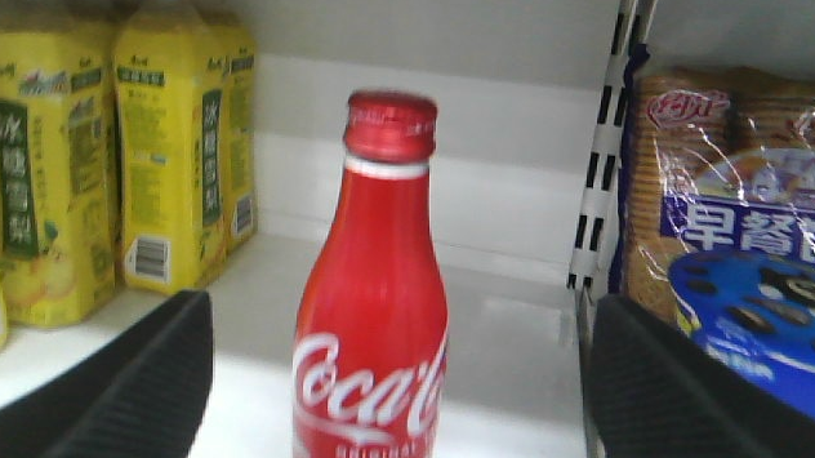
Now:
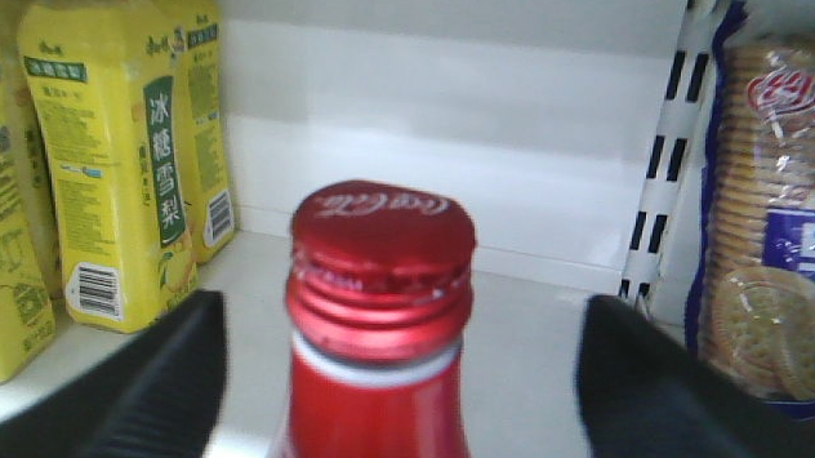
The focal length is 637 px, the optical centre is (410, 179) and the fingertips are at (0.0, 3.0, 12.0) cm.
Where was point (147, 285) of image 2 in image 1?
[190, 255]
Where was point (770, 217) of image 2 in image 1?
[665, 200]
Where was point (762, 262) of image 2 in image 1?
[660, 234]
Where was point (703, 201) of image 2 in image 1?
[619, 194]
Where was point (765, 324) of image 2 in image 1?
[662, 282]
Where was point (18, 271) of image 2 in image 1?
[96, 235]
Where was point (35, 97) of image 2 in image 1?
[120, 99]
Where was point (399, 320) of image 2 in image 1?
[399, 138]
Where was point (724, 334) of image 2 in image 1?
[636, 294]
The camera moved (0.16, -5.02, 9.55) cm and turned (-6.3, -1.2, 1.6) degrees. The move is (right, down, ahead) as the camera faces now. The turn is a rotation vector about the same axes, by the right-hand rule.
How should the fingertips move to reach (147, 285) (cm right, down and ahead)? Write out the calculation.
In image 1: (190, 255)
Lens distortion: small
With the camera's turn undone = (190, 255) rotated by (6.3, 1.2, -1.6) degrees = (208, 190)
Disparity in y = 190 - 285 = -95 px
Pixels from centre = 190 - 179 = 11 px
Depth = (focal length × move down - pixels from centre × move ahead) / disparity = (637 × (-5.02) - 11 × 9.55) / (-95) = (-3197.74 - 105.05) / (-95) = -3302.79 / (-95) = 34.8 cm
Right of the camera = (x - centre x) × depth / focal length = (147 - 410) × 34.8 / 637 = -14.4 cm
Down from the camera = (y - centre y) × depth / focal length = (285 - 179) × 34.8 / 637 = 5.8 cm
From the fingertips = (right, down, depth) - fingertips = (-14.4, 5.8, 34.8) - (0.0, 3.0, 12.0) = (-14.4, 2.8, 22.8) cm
Would closing now pinch that exact spot? no
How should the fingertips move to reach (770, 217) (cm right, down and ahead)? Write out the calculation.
In image 1: (665, 200)
Lens distortion: small
With the camera's turn undone = (665, 200) rotated by (6.3, 1.2, -1.6) degrees = (681, 122)
Disparity in y = 122 - 217 = -95 px
Pixels from centre = 122 - 179 = -57 px
Depth = (focal length × move down - pixels from centre × move ahead) / disparity = (637 × (-5.02) - (-57) × 9.55) / (-95) = (-3197.74 - (-544.35)) / (-95) = -2653.39 / (-95) = 27.9 cm
Right of the camera = (x - centre x) × depth / focal length = (770 - 410) × 27.9 / 637 = 15.8 cm
Down from the camera = (y - centre y) × depth / focal length = (217 - 179) × 27.9 / 637 = 1.7 cm
From the fingertips = (right, down, depth) - fingertips = (15.8, 1.7, 27.9) - (0.0, 3.0, 12.0) = (15.8, -1.3, 15.9) cm
Would closing now pinch that exact spot? no
